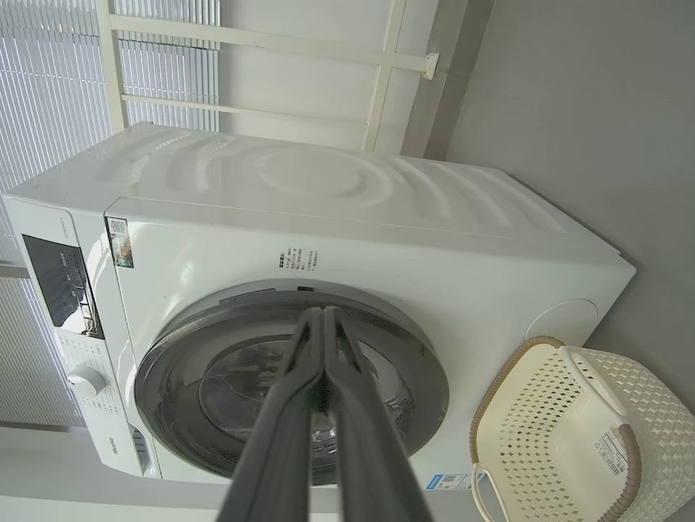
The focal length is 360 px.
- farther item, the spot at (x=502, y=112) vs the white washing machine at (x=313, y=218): The spot at (x=502, y=112).
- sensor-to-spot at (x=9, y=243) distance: 106.3 cm.
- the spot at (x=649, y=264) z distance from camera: 49.3 cm.
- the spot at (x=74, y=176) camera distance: 42.5 cm.
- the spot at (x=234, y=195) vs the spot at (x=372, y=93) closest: The spot at (x=234, y=195).
